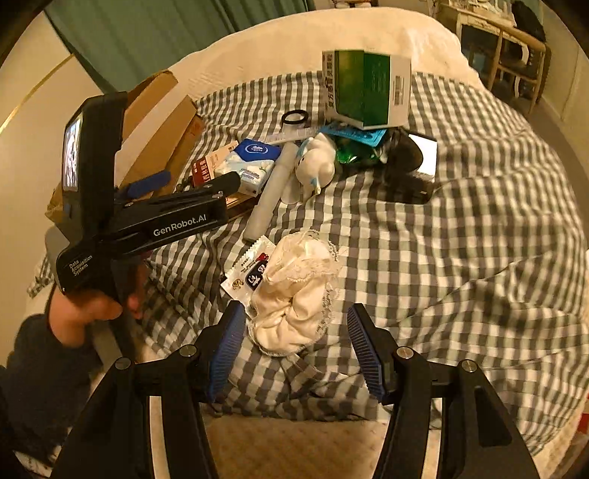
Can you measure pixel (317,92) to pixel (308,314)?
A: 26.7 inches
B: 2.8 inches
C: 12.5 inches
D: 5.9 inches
C: 12.5 inches
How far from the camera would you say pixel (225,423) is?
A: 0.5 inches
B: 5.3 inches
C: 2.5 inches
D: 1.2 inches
B: 5.3 inches
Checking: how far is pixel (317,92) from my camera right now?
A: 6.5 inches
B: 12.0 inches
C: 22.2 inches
B: 12.0 inches
